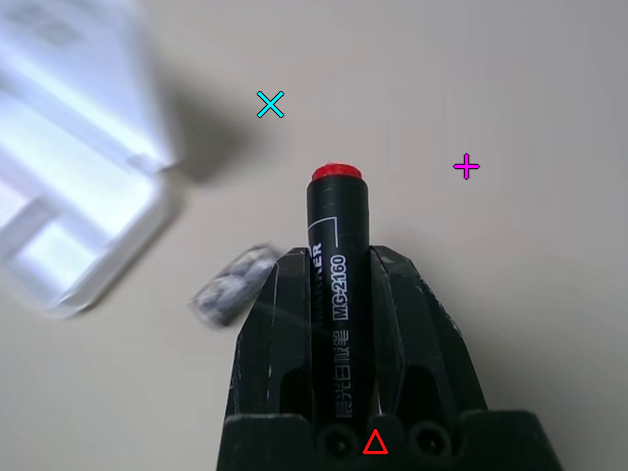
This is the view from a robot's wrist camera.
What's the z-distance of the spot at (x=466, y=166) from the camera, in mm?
225 millimeters.
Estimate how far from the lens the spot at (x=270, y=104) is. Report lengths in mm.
254 millimeters.
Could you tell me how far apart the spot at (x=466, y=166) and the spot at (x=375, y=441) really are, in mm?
192 millimeters.
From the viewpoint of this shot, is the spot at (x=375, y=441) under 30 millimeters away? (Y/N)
N.
